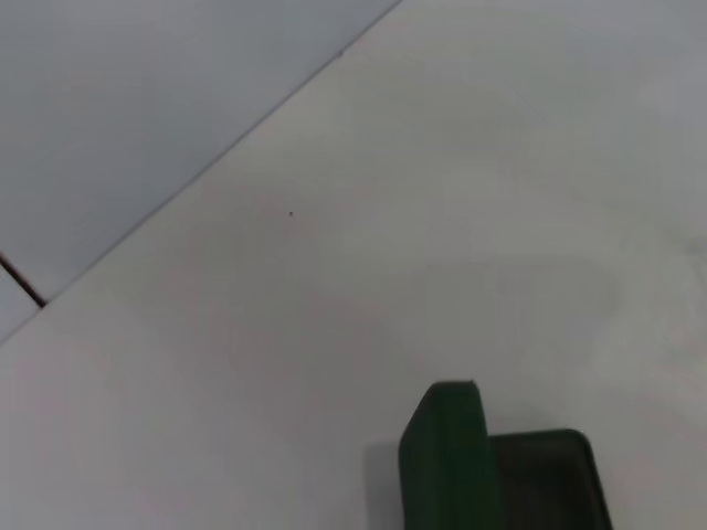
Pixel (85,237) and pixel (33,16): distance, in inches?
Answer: My estimate is 4.9 in.
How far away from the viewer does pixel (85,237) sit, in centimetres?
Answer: It's about 38.0 cm away.
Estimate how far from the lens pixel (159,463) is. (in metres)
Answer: About 0.321 m from the camera.
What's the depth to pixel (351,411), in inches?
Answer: About 12.8 in from the camera.
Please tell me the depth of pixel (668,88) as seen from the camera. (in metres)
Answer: I'd say 0.424 m.
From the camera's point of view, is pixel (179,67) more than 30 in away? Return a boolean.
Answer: false
